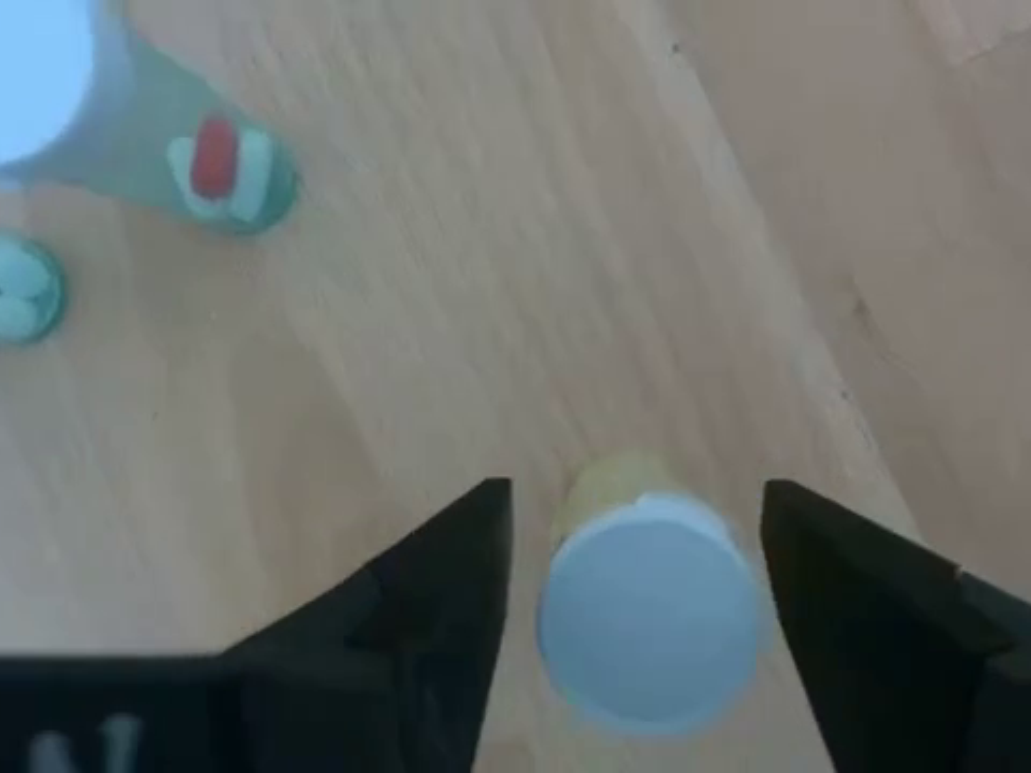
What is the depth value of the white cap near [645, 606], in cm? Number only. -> 8.1
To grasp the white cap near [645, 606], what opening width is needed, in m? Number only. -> 0.026
